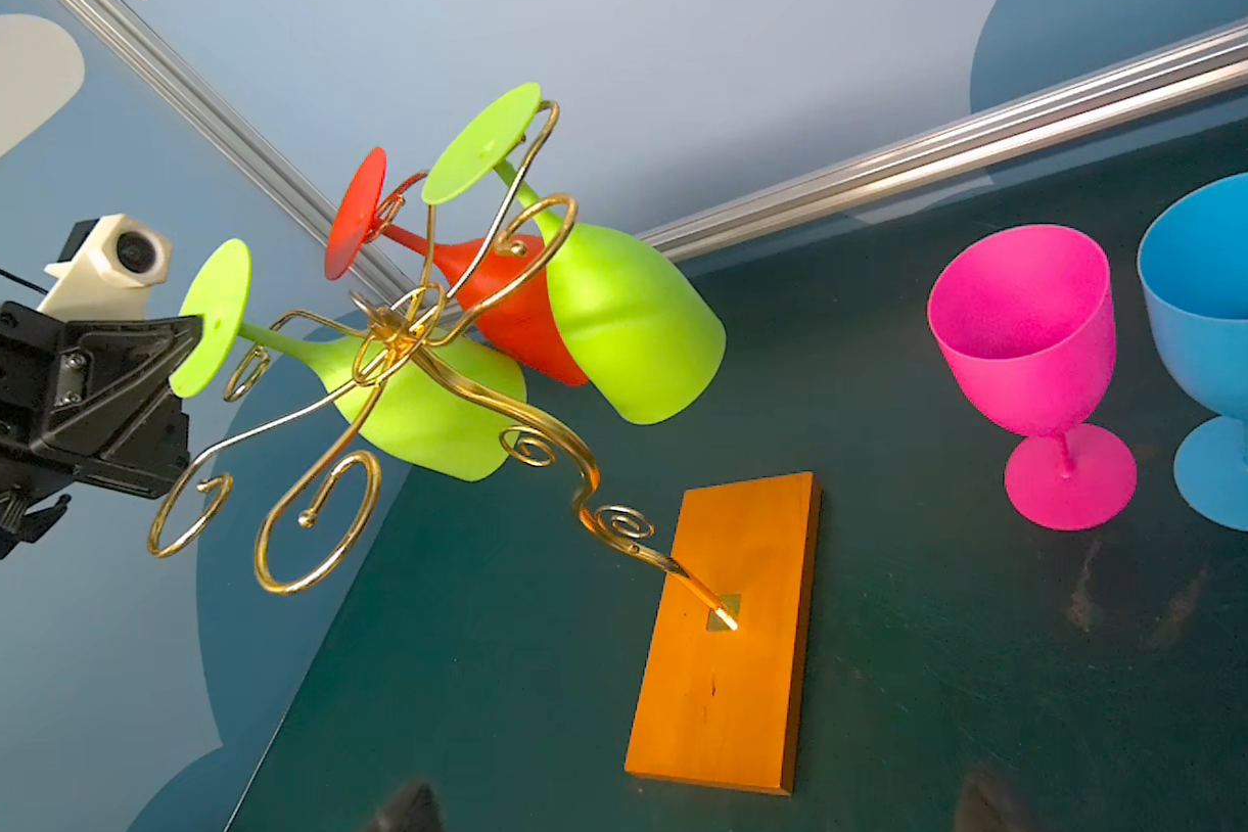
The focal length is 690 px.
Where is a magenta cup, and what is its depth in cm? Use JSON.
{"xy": [1021, 298], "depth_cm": 38.6}
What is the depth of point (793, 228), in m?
0.685
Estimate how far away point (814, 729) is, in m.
0.440
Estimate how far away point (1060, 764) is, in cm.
36.1
